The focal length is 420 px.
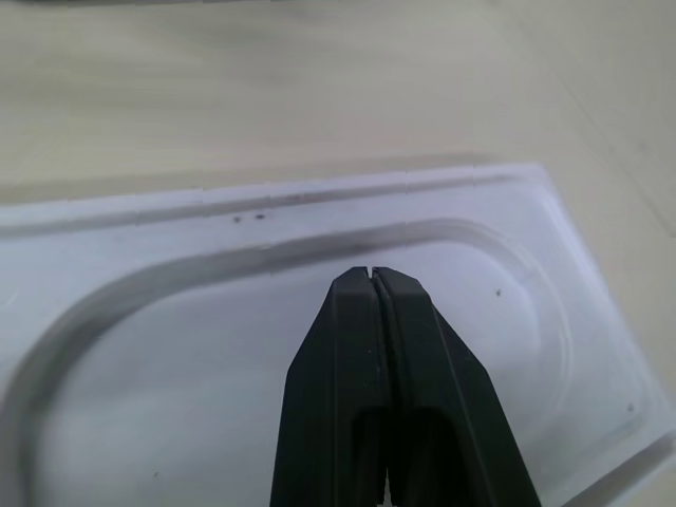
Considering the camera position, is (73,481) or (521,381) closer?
(73,481)

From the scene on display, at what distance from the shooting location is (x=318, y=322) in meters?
0.073

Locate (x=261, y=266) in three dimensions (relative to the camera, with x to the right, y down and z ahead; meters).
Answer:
(-0.016, 0.003, 0.095)

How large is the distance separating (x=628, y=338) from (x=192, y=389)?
0.412 ft

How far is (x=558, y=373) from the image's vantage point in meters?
0.112

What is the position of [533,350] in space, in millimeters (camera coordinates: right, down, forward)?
(56, 27, 114)

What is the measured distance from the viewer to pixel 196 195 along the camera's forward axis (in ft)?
0.314

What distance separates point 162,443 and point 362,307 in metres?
0.047

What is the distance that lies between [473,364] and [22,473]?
0.078 metres

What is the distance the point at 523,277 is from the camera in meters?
0.121

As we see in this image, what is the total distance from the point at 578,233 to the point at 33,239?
16.7cm

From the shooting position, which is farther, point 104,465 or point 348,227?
point 348,227

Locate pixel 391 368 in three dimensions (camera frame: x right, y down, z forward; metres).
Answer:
(0.009, 0.018, 0.064)

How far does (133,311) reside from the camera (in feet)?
0.274

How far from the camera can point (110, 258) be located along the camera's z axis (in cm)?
8.4

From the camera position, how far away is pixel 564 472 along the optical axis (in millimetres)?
100

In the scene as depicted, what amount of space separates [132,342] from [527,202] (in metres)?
0.120

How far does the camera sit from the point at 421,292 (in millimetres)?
78

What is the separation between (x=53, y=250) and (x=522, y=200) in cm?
12.9

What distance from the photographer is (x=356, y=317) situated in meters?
0.071

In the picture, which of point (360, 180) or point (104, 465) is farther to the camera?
point (360, 180)
